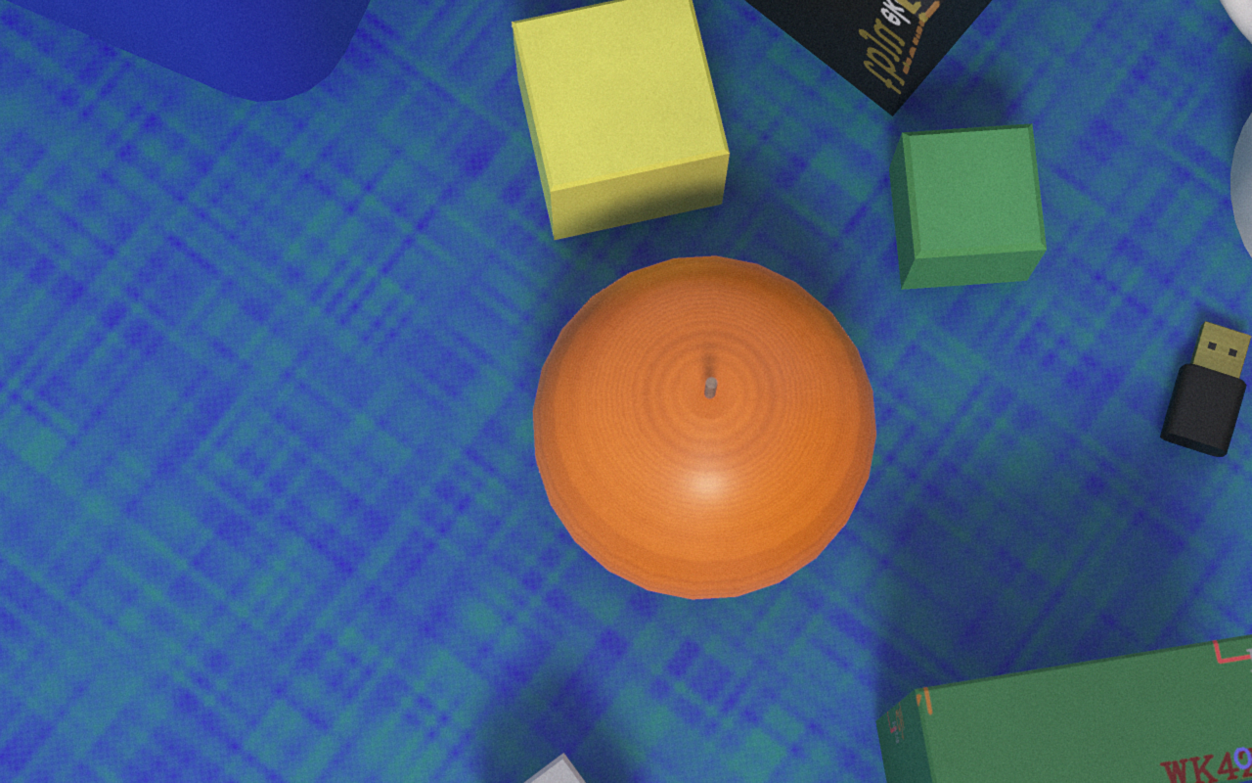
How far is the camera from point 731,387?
0.535 meters

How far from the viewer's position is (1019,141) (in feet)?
1.939

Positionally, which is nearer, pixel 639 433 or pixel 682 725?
pixel 639 433

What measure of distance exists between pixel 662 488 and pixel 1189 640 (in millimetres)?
148

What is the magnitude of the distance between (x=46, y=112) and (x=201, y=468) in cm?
10.1

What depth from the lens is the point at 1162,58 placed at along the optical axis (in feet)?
2.064

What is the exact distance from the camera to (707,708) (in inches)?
23.35

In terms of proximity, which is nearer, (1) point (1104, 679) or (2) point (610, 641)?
(1) point (1104, 679)

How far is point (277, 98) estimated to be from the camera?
0.624 metres

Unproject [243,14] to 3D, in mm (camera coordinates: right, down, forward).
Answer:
(-88, -87, 567)

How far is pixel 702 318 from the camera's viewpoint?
541 mm

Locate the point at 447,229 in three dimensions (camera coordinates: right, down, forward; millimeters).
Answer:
(-45, -41, 618)

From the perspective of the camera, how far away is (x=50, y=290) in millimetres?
614

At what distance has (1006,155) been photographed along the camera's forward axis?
0.590 m

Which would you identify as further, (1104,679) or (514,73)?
(514,73)

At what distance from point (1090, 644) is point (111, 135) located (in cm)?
27.4

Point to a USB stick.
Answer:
[1208,392]

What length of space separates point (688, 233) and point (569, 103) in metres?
0.055
